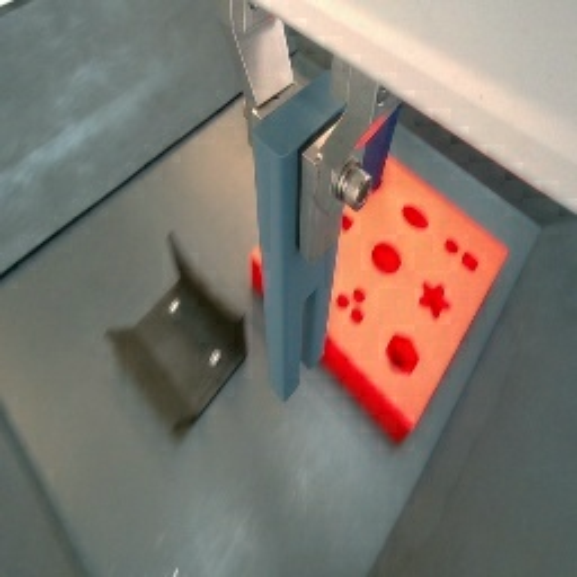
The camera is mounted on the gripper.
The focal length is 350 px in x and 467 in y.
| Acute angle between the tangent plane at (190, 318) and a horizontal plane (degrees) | 3 |
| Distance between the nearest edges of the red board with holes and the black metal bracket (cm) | 9.1 |
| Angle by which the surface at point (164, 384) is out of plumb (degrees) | 39 |
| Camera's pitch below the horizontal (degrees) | 58 |
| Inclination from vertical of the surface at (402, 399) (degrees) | 90 |
